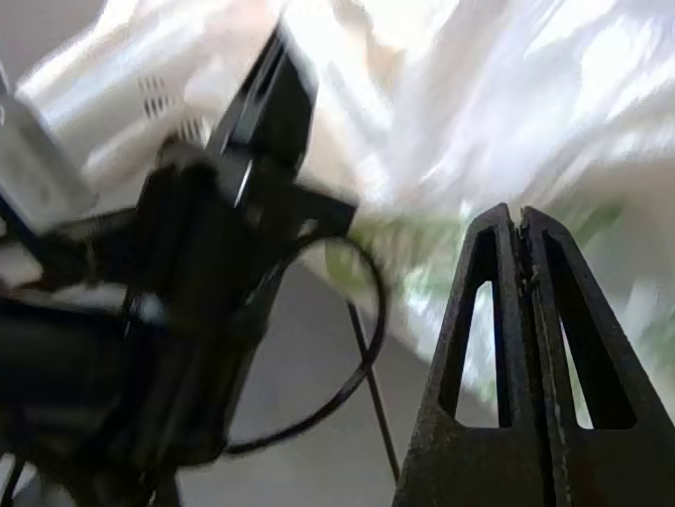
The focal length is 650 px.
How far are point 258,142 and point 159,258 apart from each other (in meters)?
0.060

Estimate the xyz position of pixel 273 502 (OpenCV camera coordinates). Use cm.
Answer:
(-8.5, 35.3, 97.3)

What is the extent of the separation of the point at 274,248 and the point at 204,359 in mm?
55

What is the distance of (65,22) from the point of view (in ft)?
2.998

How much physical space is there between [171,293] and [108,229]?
0.034 m

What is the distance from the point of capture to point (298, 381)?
0.961 m

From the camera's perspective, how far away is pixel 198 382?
0.286m

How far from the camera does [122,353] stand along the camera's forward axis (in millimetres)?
278

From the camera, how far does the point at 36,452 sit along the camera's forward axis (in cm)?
27.2

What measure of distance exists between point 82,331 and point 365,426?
0.792 meters

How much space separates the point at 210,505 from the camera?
935 mm

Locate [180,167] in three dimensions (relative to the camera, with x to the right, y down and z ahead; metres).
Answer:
(-0.060, -0.034, 0.274)

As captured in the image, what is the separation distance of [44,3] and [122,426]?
30.70 inches

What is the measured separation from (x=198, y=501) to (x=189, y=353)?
0.715 m

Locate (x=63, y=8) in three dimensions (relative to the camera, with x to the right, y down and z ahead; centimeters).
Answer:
(-34.1, -31.3, 91.3)

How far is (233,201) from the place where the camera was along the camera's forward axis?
0.266 meters

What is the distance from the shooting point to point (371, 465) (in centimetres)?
103.1

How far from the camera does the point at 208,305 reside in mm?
278
